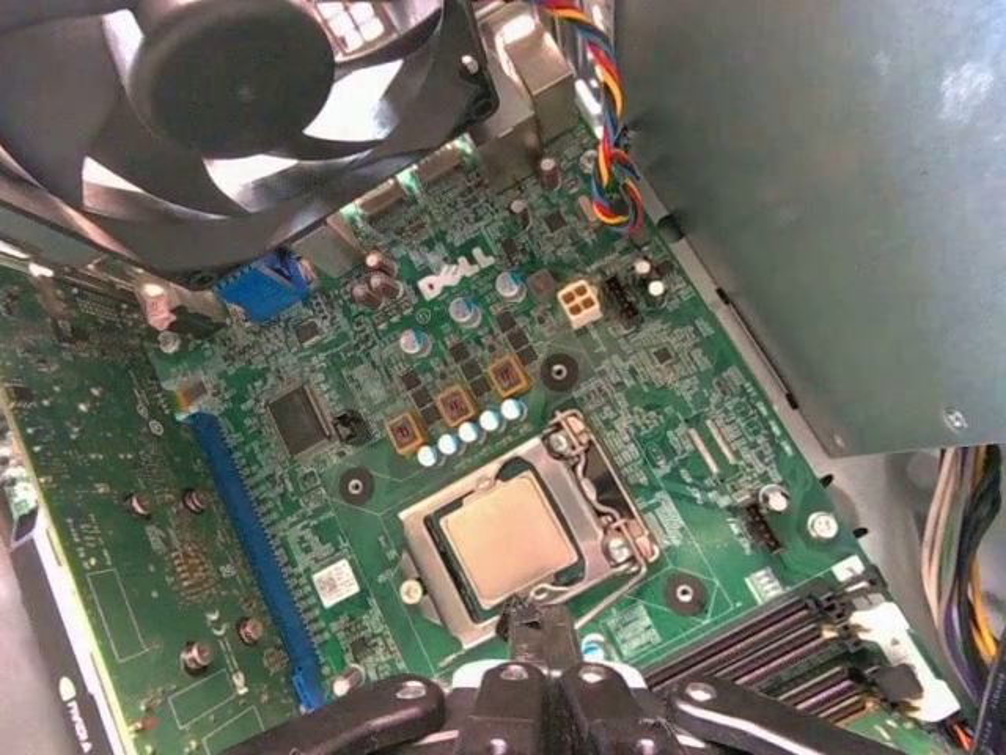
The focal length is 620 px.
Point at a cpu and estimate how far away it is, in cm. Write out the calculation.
Pixel: (506, 540)
Edges: (460, 563), (555, 512)
Size in the image = sqrt((555 - 460)^2 + (563 - 512)^2) = 108 px
Actual size: about 3.3 cm
Distance from the camera = focal length * actual size / size in the image = 620 * 3.3 / 108 = 18.9 cm
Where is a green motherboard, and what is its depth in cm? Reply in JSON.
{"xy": [708, 378], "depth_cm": 19.4}
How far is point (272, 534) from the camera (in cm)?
20.9
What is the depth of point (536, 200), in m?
0.21
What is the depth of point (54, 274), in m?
0.18
